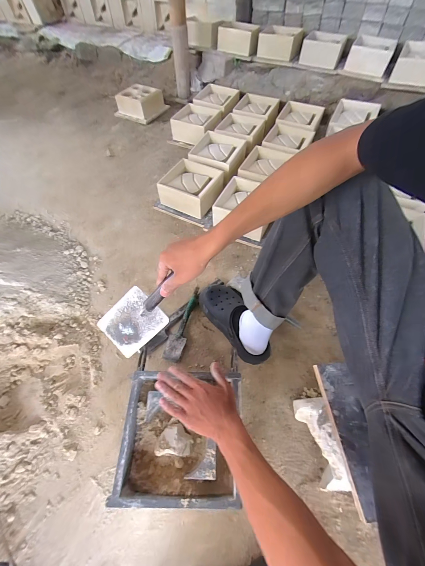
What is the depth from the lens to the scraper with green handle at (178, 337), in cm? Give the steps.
Opposite edges: (198, 287), (169, 361)
True span across the line of sight ≈ 24.1 cm
Apparent span = √((198 − 169)² + (361 − 287)²) = 79 px
Focal length ≈ 240 px
Distance = focal length × true span ÷ apparent span = 240 × 24.1 ÷ 79 = 73.2 cm
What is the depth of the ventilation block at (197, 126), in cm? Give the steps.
Opposite edges: (172, 140), (211, 108)
True span across the line of sight ≈ 26.5 cm
Apparent span = √((211 − 172)² + (140 − 108)²) = 50 px
Distance = focal length × true span ÷ apparent span = 240 × 26.5 ÷ 50 = 127.2 cm
